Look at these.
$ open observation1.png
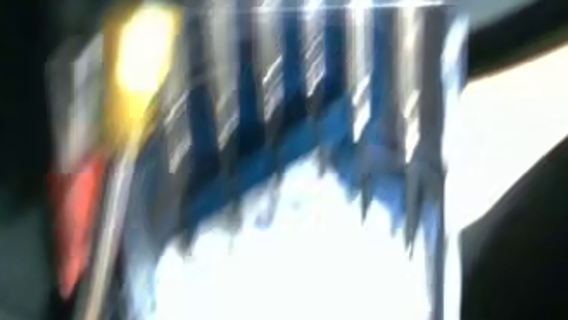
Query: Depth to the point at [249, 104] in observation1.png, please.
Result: Looks like 12.2 cm.
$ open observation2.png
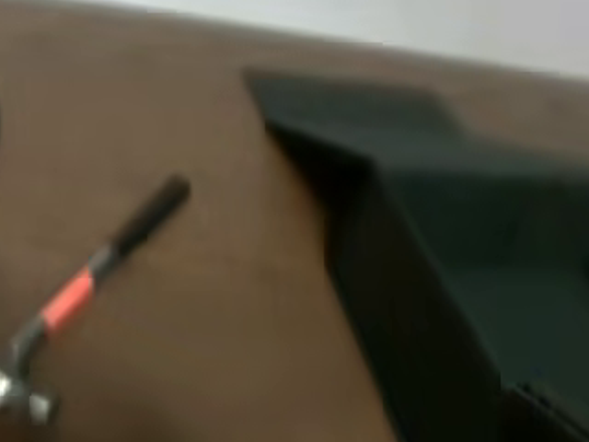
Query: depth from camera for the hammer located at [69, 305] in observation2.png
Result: Looks like 28.5 cm.
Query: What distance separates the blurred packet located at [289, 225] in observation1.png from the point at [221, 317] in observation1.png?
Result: 2.8 cm or so.
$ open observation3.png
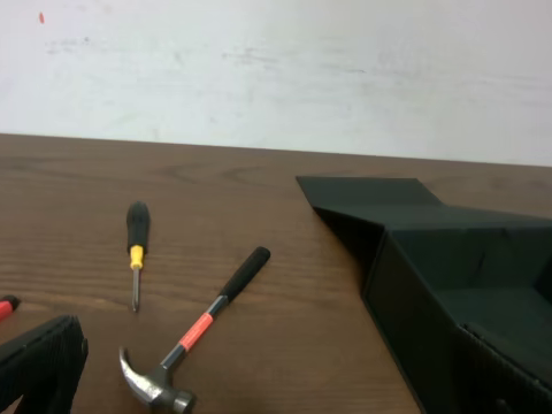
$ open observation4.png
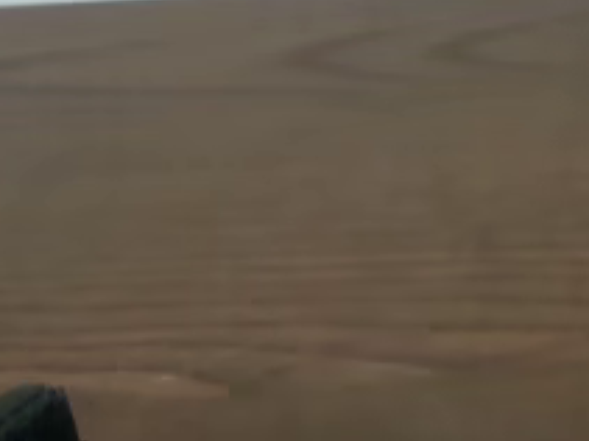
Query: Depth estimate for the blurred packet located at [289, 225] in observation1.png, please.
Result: Roughly 12.6 cm from the viewpoint.
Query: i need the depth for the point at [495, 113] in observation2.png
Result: Around 61.4 cm.
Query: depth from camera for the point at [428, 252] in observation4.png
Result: That's 37.9 cm.
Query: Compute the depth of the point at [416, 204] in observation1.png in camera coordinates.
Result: 12.6 cm.
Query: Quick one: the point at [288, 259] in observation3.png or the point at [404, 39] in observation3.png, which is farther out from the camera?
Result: The point at [404, 39] in observation3.png, by depth.
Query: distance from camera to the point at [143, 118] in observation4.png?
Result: Around 49.6 cm.
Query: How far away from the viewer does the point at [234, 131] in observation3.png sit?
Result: Roughly 58.9 cm from the viewpoint.
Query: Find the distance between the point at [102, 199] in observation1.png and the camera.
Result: It's roughly 12.5 cm from the lens.
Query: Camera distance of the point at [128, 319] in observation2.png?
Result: Approximately 29.9 cm.
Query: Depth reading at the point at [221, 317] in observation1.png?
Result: About 13.1 cm from the camera.
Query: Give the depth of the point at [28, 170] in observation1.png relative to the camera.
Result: 14.3 cm or so.
